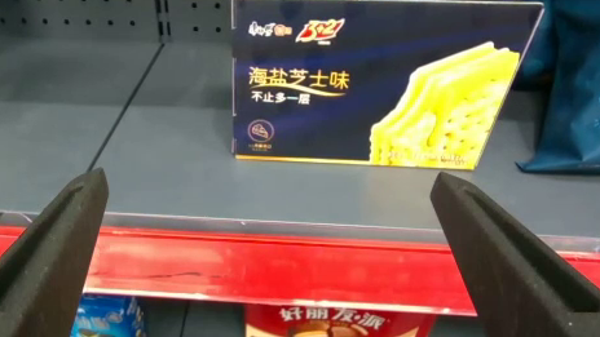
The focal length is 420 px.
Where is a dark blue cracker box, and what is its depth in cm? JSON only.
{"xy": [375, 66], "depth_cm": 24.1}
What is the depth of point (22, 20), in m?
0.467
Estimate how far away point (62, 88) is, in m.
0.376
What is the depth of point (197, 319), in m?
0.650
